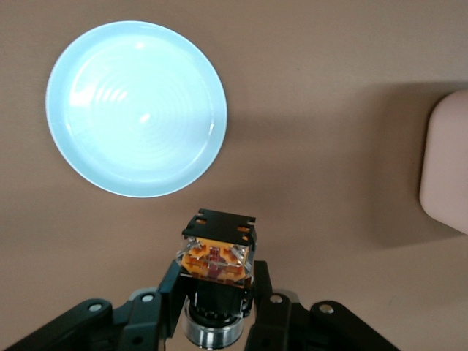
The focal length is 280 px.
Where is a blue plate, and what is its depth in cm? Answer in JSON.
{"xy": [137, 110], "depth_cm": 31.5}
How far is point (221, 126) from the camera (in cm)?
33.3
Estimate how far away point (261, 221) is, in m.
0.391
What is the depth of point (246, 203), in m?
0.379
